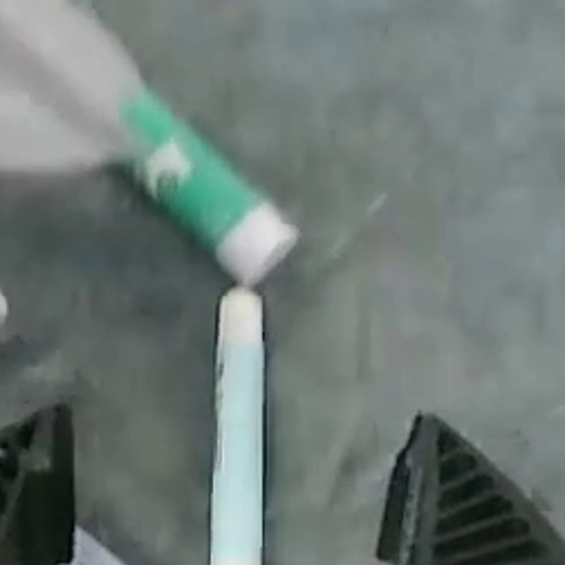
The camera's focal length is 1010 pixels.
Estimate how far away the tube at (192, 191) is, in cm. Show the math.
True size ≈ 2.2 cm
Edges: (169, 216), (225, 158)
Size in the image = √((225 − 169)² + (216 − 158)²) = 81 px
Distance from the camera = focal length × true size ÷ size in the image = 1010 × 2.2 ÷ 81 = 27.4 cm
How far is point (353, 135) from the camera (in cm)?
29.5
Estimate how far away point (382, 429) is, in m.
0.261
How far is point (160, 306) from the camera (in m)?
0.272
